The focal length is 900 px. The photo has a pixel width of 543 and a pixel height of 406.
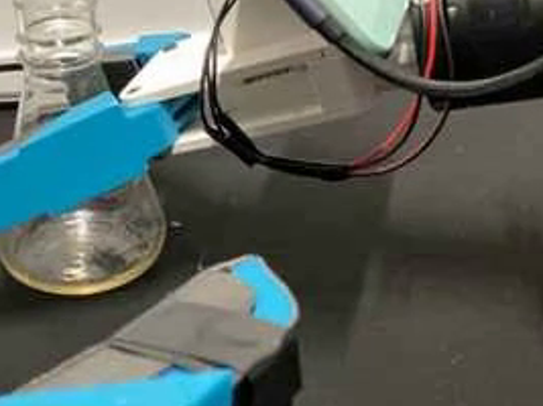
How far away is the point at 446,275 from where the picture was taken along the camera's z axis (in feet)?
1.397

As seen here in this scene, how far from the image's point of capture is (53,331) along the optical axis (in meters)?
0.378

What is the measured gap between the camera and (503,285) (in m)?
0.419

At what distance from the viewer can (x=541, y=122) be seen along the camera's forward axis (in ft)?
1.875

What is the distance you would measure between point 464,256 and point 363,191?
0.076m

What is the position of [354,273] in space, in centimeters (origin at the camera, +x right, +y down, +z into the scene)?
(3.7, 3.2, 42.4)

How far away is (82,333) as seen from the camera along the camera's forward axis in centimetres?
37.9

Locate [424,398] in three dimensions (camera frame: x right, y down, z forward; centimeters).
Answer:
(5.4, 7.2, 35.1)

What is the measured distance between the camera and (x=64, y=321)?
38.6 cm

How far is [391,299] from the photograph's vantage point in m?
0.407

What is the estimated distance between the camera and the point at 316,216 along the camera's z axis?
18.55 inches

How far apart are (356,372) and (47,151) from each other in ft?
0.485

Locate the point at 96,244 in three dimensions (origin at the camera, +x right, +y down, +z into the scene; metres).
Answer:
(-0.076, 0.019, 0.393)

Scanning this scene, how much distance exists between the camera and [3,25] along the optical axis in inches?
23.17
